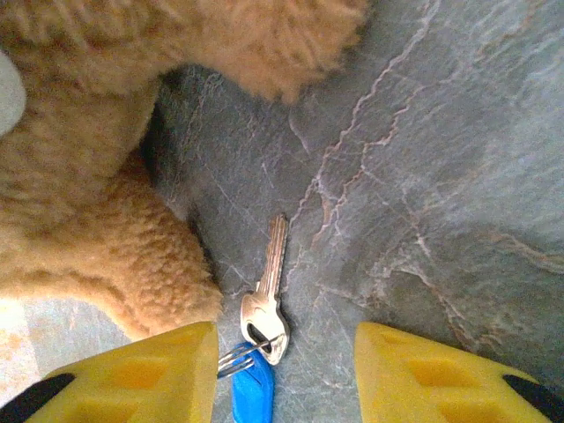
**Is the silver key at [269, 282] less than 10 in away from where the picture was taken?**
yes

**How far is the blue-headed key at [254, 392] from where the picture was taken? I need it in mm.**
about 131 mm

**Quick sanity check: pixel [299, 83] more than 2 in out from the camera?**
yes

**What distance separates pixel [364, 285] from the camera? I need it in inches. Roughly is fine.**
about 4 in

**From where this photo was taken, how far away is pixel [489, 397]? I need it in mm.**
about 58 mm

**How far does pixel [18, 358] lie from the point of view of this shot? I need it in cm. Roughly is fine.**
about 66 cm

